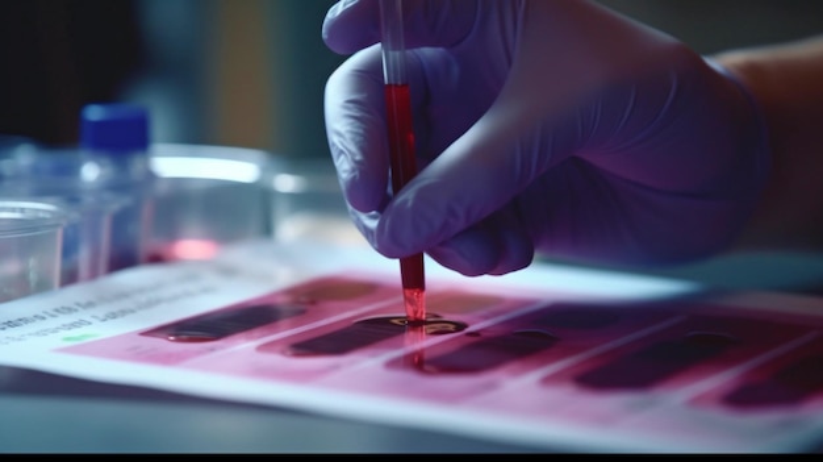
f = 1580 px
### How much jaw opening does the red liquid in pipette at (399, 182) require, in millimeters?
about 9 mm

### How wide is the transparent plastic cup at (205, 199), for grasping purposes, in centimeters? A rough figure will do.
about 7 cm

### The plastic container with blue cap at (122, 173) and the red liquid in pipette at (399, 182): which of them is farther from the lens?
the plastic container with blue cap

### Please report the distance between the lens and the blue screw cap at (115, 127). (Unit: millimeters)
about 714 mm

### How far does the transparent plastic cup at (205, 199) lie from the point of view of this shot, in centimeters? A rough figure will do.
about 72 cm

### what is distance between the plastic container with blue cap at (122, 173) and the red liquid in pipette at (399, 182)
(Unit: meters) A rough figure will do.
about 0.20 m

